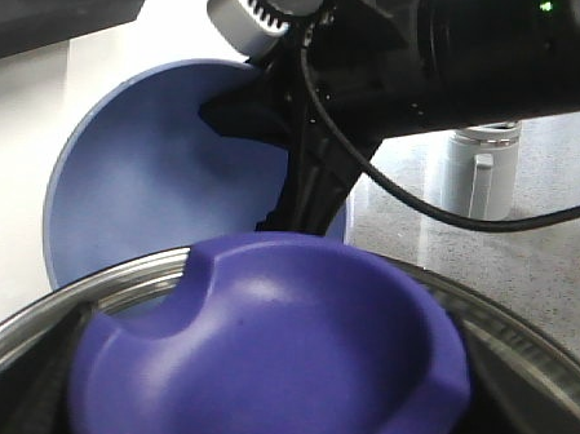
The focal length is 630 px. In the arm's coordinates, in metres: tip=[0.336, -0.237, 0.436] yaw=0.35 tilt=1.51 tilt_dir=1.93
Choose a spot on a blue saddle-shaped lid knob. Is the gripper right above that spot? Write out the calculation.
Blue saddle-shaped lid knob: at (296, 376)
Spot straight below the gripper: (262, 350)
Gap right in the picture ~ 0.005 m
Gap up in the picture ~ -0.018 m
Picture right, in the arm's axes = (cos(yaw), sin(yaw)) = (cos(0.35), sin(0.35)) = (0.939, 0.343)
Picture up, in the arm's axes = (-sin(yaw), cos(yaw)) = (-0.343, 0.939)
Move = gap right * picture right + gap up * picture up = 0.005 * (0.939, 0.343) + (-0.018) * (-0.343, 0.939) = (0.011, -0.015) m
Goal = tip + move = (0.336, -0.237) + (0.011, -0.015) = (0.347, -0.252) m
Distance to move = sqrt(0.011**2 + (-0.015)**2) = 0.019 m
Lined up (within 0.02 m)? 0.019 < 0.02, so yes
